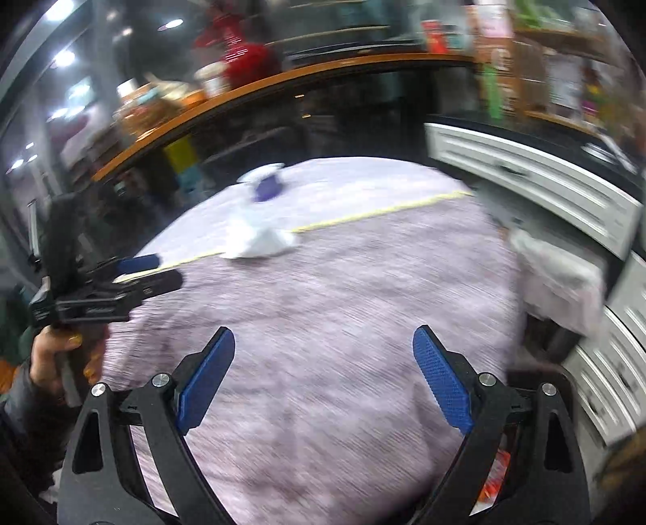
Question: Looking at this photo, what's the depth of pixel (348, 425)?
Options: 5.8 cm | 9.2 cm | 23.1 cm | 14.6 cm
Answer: 14.6 cm

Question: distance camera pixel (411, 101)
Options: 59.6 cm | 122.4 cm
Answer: 122.4 cm

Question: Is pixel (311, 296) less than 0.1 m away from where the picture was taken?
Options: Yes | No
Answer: No

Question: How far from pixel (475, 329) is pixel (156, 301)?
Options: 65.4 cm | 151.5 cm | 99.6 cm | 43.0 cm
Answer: 43.0 cm

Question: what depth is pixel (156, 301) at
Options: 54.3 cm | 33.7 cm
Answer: 33.7 cm

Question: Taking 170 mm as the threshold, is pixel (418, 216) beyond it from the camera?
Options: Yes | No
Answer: Yes

